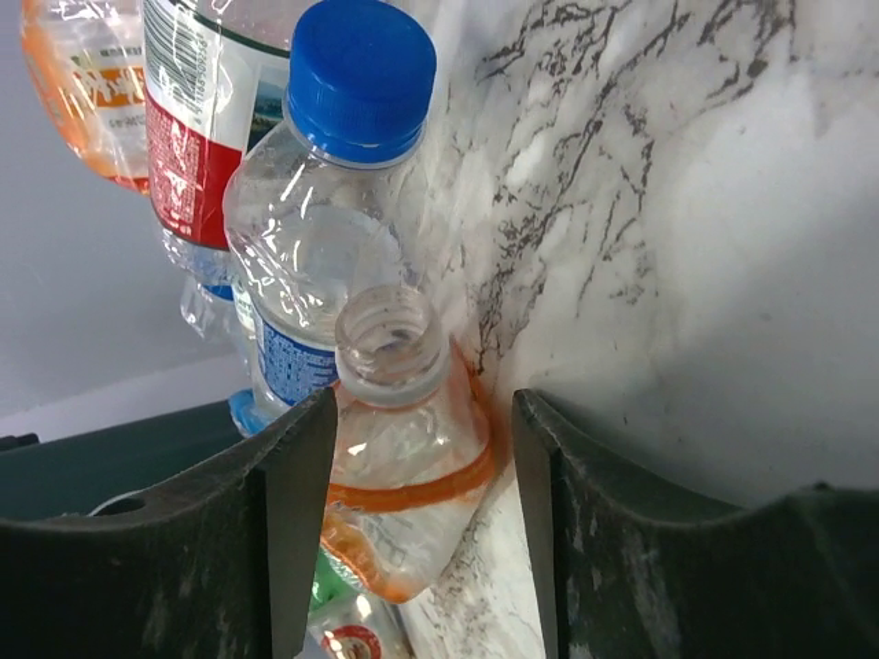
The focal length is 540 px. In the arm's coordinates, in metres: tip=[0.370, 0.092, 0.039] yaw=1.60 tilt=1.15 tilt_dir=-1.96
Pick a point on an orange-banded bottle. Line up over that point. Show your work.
Orange-banded bottle: at (405, 455)
Spot straight below the gripper: (422, 403)
Gap right in the image ≈ 0.005 m (measured in the arm's xy plane; from this camera angle, the point appears left of the landing spot)
Gap up in the image ≈ -0.011 m
Image right, in the arm's axes = (cos(yaw), sin(yaw)) = (cos(1.60), sin(1.60)) = (-0.029, 1.000)
Image up, in the arm's axes = (-sin(yaw), cos(yaw)) = (-1.000, -0.029)
Move = gap right × image right + gap up × image up = 0.005 × (-0.029, 1.000) + (-0.011) × (-1.000, -0.029) = (0.011, 0.005) m
New position = tip + move = (0.370, 0.092) + (0.011, 0.005) = (0.381, 0.097) m
Length of the move = √(0.011² + 0.005²) = 0.012 m
Already lined up (within 0.02 m)? 0.012 < 0.02, so yes
